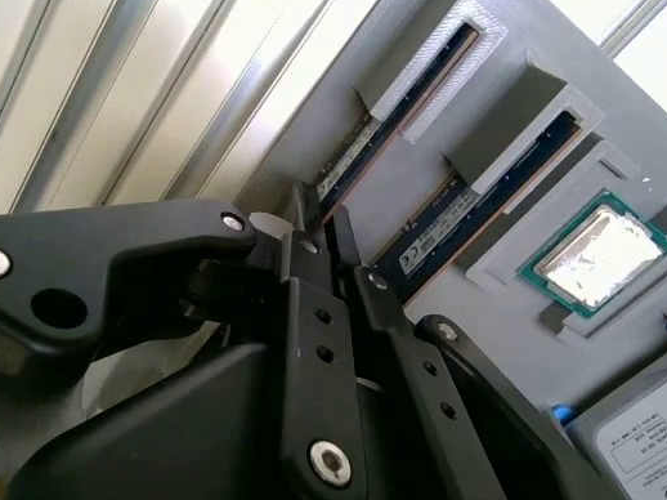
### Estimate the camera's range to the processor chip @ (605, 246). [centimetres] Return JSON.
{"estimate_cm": 16.1}

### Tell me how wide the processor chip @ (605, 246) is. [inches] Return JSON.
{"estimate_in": 1.4}

